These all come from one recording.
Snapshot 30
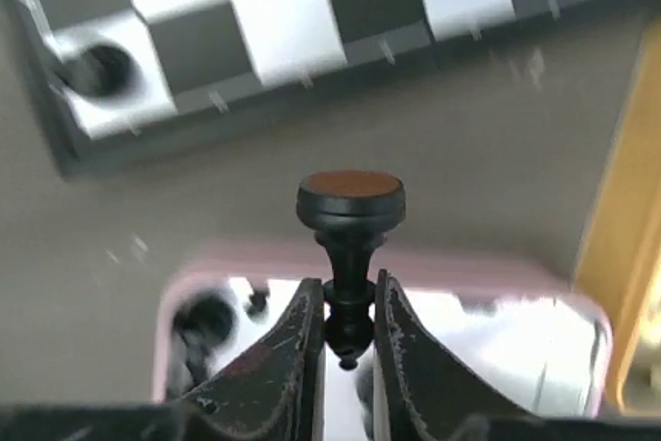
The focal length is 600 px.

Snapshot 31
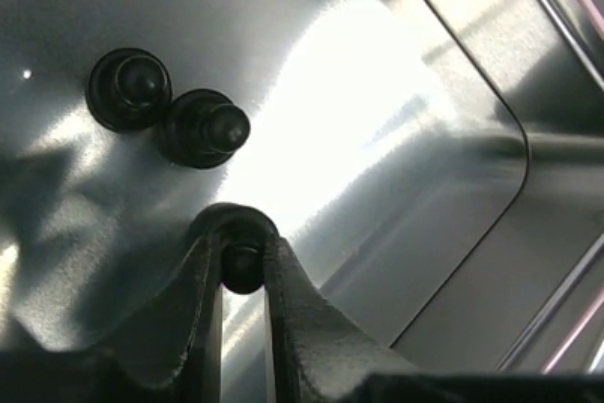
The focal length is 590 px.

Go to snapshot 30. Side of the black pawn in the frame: left.
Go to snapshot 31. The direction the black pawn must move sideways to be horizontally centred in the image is right.
